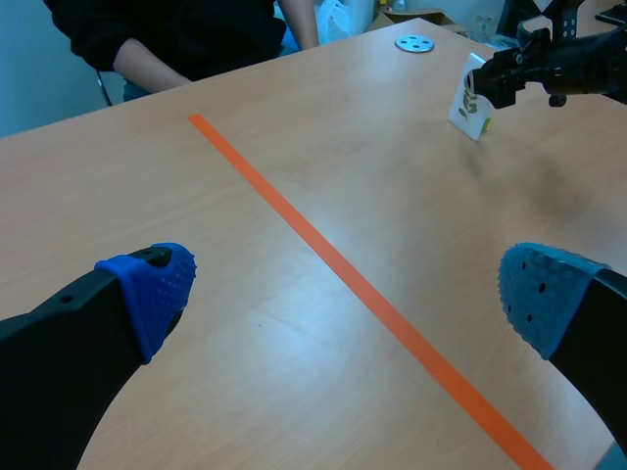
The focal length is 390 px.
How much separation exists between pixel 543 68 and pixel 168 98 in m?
0.503

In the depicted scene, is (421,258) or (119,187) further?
(119,187)

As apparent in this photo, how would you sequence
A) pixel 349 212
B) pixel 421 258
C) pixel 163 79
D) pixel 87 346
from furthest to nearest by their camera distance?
1. pixel 163 79
2. pixel 349 212
3. pixel 421 258
4. pixel 87 346

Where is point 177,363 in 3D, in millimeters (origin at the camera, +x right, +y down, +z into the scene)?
(-118, 103, 324)

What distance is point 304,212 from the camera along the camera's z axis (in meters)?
0.438

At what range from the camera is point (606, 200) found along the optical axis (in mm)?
468

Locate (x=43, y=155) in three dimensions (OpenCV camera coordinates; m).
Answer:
(-0.356, -0.113, 0.495)

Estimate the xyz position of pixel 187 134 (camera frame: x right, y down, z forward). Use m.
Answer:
(-0.178, -0.148, 0.528)

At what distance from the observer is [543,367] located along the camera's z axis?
325 mm

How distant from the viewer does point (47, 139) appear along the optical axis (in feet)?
1.694

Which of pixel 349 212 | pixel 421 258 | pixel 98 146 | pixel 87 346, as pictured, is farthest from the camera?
pixel 98 146

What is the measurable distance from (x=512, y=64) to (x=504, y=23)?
1.825 m

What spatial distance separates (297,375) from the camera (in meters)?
0.319

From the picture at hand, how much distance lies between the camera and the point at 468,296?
371 mm

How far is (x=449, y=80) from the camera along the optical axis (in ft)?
2.113

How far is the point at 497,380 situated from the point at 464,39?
68.3cm

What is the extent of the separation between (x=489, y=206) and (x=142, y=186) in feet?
1.358

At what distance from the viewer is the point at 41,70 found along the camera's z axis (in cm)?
89.4

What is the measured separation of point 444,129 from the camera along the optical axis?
0.555 metres

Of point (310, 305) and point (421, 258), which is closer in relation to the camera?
point (310, 305)

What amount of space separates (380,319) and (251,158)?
27.2cm

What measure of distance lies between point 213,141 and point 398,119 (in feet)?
0.876
